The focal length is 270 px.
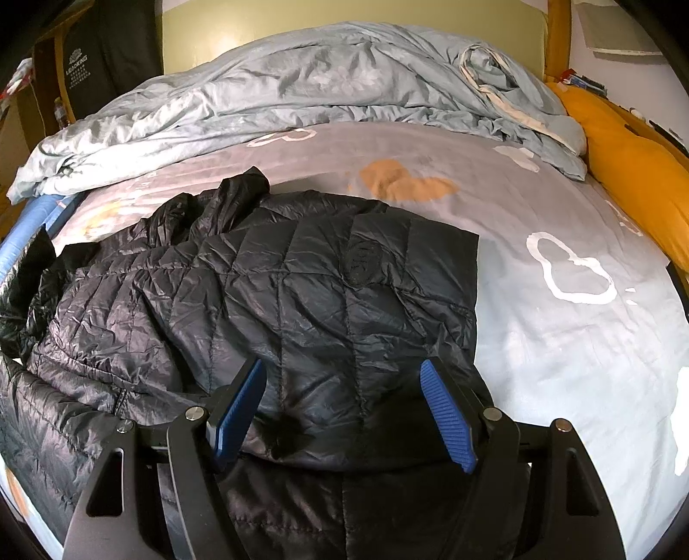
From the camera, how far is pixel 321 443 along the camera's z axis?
0.409 feet

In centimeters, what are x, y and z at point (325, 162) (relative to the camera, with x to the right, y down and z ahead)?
(-2.8, -20.1, 38.0)

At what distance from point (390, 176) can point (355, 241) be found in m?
0.19

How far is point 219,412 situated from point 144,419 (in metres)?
0.12

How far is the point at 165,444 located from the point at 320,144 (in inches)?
19.29

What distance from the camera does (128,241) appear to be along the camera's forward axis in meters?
0.27

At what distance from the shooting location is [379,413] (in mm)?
135

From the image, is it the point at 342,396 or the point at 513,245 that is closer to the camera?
the point at 342,396

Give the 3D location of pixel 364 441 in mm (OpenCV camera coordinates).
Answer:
(11, 79, 124)

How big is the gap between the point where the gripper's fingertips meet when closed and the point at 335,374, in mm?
28

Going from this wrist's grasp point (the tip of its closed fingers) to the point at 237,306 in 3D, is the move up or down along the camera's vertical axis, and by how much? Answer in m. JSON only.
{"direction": "up", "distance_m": 0.026}

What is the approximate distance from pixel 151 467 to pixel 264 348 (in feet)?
0.36

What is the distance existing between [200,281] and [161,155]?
49.4cm

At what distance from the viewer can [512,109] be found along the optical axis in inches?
16.60

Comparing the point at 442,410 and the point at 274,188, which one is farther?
the point at 274,188

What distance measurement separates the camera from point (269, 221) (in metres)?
0.25

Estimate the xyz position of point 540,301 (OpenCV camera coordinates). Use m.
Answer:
(0.179, 0.009, 0.192)

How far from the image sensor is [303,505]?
102mm

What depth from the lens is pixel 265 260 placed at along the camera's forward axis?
199 mm

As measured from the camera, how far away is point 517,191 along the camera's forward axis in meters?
0.32

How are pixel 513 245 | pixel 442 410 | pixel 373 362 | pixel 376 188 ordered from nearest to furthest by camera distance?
pixel 442 410, pixel 373 362, pixel 513 245, pixel 376 188

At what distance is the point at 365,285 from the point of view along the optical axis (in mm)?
180

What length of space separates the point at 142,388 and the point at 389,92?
2.243ft

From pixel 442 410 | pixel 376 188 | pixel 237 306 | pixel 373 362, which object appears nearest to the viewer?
pixel 442 410

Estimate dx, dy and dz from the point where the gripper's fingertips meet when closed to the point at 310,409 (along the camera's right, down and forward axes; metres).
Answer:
(-0.020, 0.031, 0.011)

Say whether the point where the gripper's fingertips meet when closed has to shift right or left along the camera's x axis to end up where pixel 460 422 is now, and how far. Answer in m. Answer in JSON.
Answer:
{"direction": "right", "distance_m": 0.036}

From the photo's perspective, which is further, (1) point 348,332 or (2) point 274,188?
(2) point 274,188
